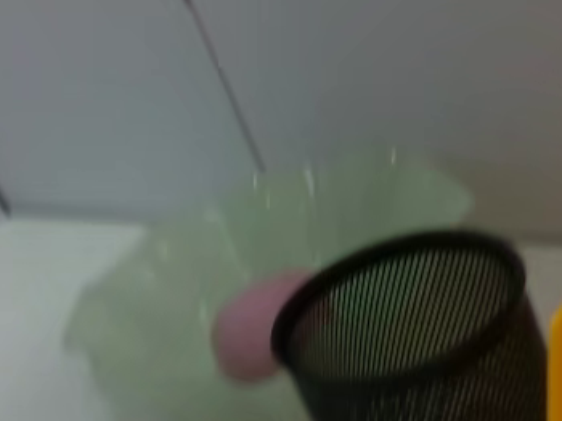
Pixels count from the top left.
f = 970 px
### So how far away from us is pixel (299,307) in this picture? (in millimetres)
333 millimetres.

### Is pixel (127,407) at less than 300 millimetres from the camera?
No.

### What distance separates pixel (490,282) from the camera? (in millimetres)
316 millimetres.

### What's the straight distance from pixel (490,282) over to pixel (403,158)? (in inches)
8.8 inches.

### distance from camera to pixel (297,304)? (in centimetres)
33.4 centimetres.

